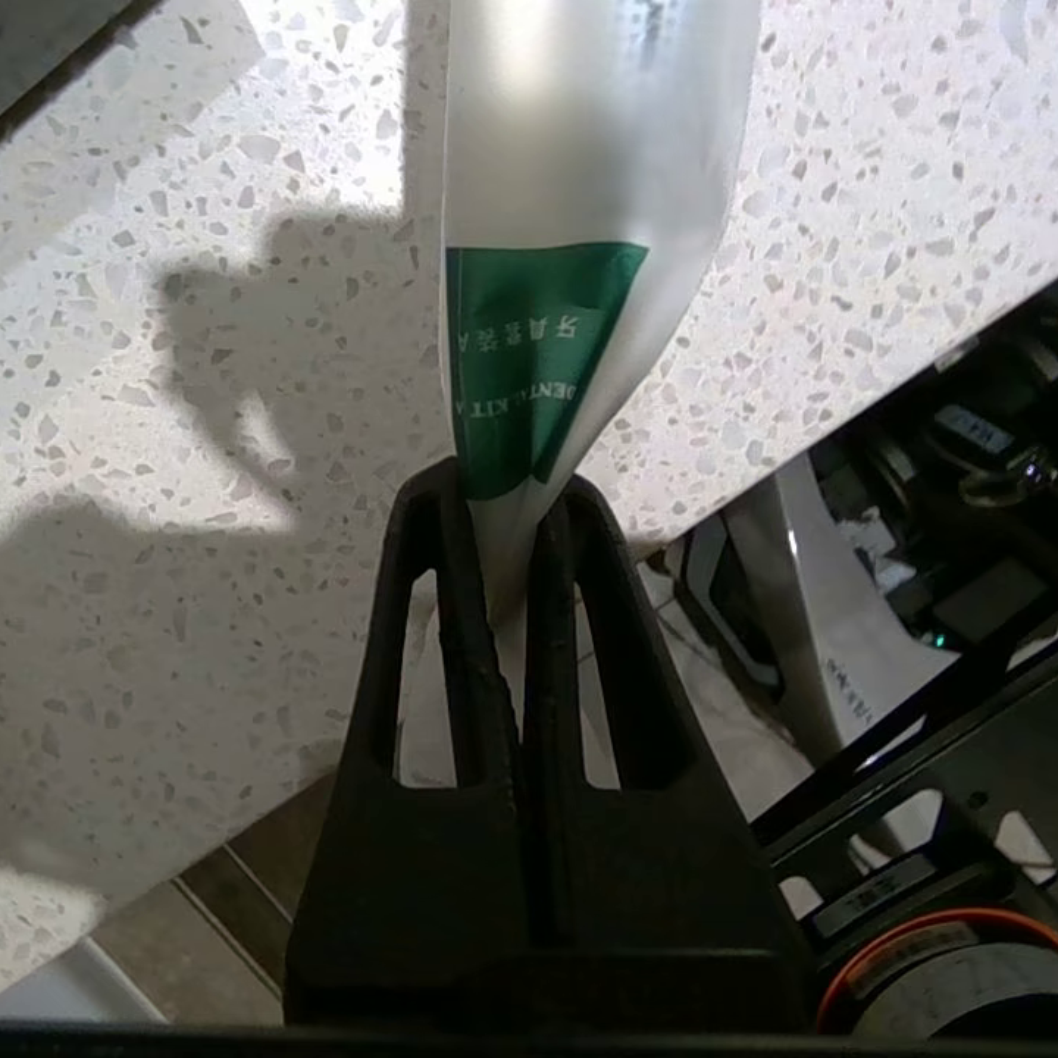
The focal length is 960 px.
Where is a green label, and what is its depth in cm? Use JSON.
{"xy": [538, 299], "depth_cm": 12.2}
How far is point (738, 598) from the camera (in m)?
0.909
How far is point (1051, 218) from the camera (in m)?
0.190
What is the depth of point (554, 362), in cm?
12.5
